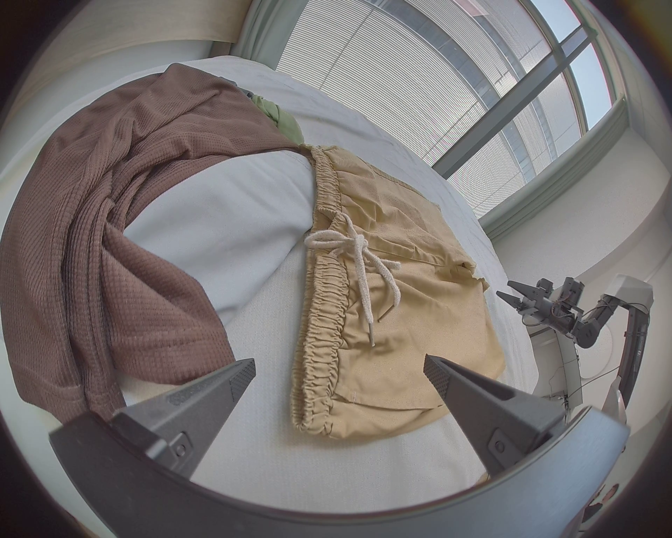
Is pixel column 416, row 360 more than 0.4 m from where the picture was taken? No.
Does pixel column 420, row 133 appear deeper in the image than pixel column 418, row 329? Yes.
Along the viewing direction, how far away is pixel column 327, row 321? 0.136 m.
How far away does pixel column 235, row 278 sit from the point where this was shot? 0.117 m.
